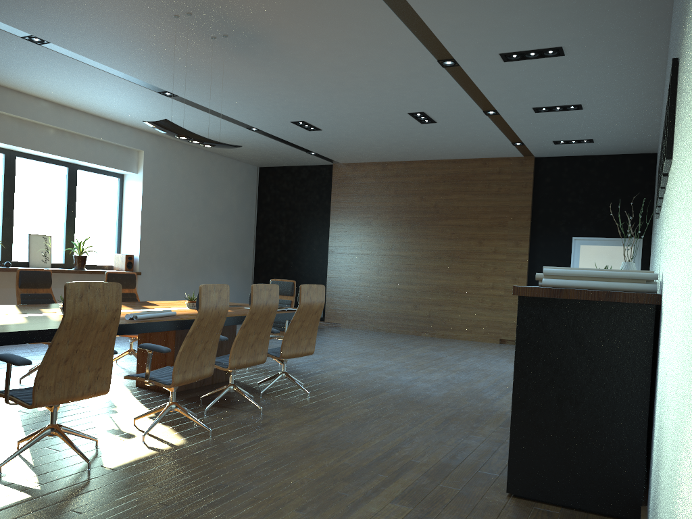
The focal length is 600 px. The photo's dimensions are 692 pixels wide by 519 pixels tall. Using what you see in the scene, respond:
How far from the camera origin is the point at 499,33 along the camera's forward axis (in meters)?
5.95

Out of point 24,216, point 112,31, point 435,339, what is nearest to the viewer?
point 112,31

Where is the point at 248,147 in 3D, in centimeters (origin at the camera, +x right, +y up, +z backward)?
(-201, 287, -1232)

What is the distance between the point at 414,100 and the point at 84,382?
6.23 meters

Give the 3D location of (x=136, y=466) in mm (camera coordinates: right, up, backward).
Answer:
(-1287, -1101, -3671)

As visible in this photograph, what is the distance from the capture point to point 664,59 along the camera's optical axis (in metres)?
6.39

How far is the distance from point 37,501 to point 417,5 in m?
4.90

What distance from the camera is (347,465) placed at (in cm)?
391

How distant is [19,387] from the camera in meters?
5.68

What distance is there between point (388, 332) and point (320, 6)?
8.31m

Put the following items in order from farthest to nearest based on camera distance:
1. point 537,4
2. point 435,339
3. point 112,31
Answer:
point 435,339 > point 112,31 > point 537,4

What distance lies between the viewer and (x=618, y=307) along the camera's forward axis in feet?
10.6

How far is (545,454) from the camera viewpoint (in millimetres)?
3403

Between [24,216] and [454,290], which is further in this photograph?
[454,290]

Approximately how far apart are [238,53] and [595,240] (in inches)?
298

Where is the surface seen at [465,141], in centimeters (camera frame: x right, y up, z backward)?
(214, 261, -1072)

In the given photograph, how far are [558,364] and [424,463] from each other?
3.94ft

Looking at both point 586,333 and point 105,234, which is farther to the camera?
point 105,234

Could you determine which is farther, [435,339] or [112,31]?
[435,339]

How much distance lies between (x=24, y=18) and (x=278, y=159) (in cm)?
743

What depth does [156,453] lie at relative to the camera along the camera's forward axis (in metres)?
3.94

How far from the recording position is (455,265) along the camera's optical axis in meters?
12.3

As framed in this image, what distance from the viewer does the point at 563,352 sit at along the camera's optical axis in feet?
11.0
